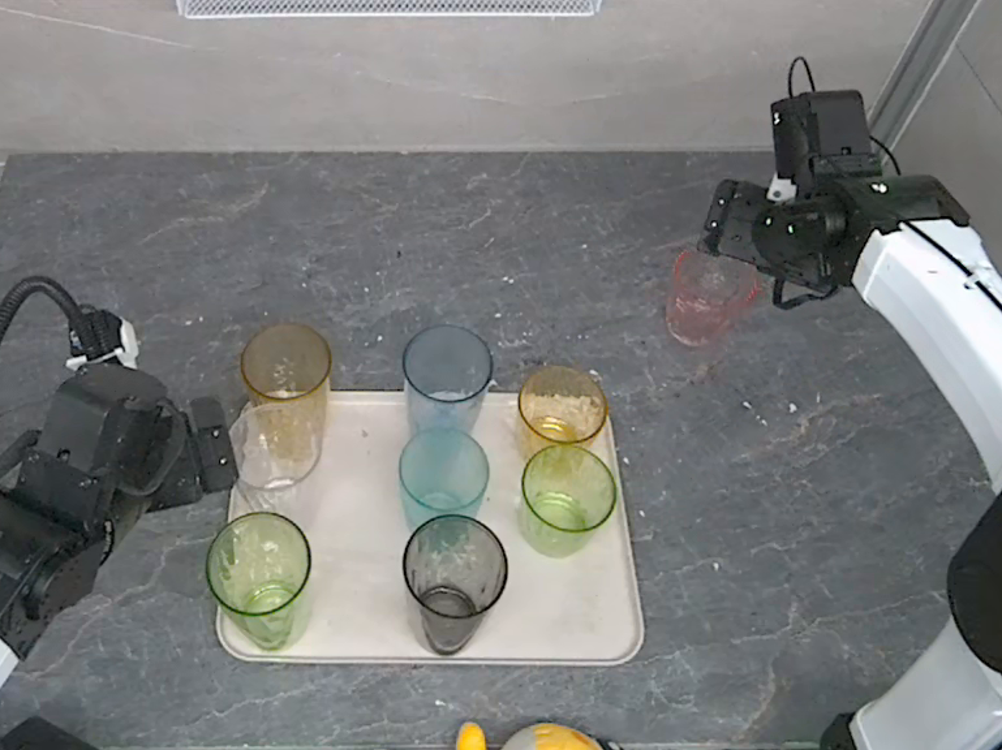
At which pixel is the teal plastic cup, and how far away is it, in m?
(441, 470), 0.917 m
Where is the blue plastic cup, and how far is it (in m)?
(450, 363), 0.903 m
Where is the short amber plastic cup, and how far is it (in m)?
(559, 408), 0.971 m
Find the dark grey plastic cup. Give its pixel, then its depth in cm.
(456, 569), 71.9 cm
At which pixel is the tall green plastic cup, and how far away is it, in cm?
(258, 580), 85.1 cm
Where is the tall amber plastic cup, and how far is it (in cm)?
(278, 356), 87.4 cm
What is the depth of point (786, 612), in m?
0.87
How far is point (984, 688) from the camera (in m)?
0.52
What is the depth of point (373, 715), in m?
0.81
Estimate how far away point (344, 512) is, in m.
0.92
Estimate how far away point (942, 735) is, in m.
0.57
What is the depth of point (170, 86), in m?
1.19
